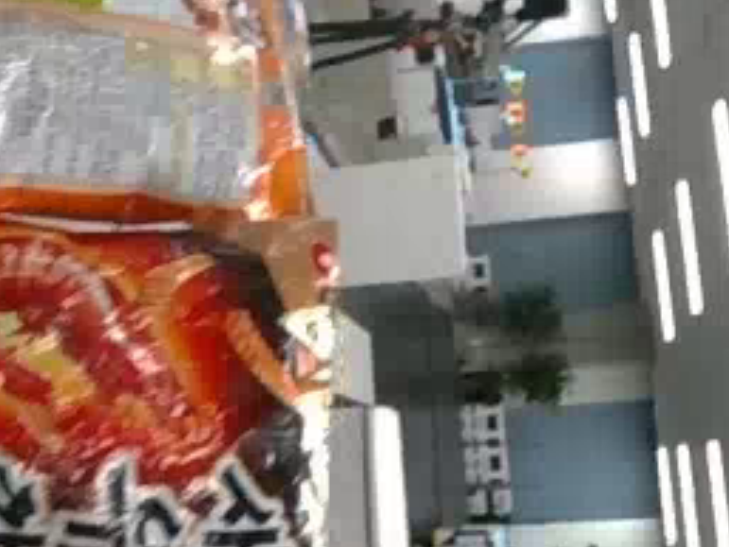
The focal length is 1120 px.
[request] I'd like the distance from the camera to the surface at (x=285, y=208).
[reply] 0.440 m.
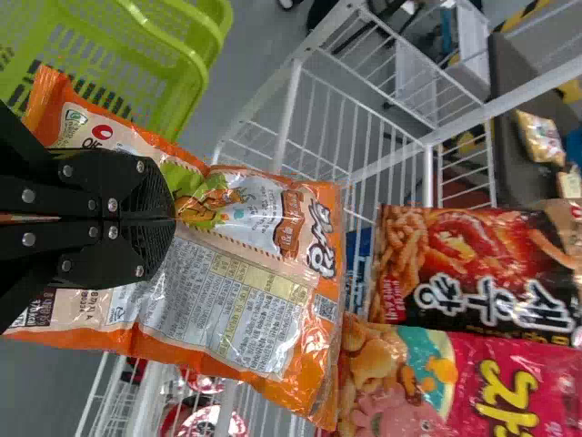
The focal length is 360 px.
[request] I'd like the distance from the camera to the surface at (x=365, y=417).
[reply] 0.313 m.
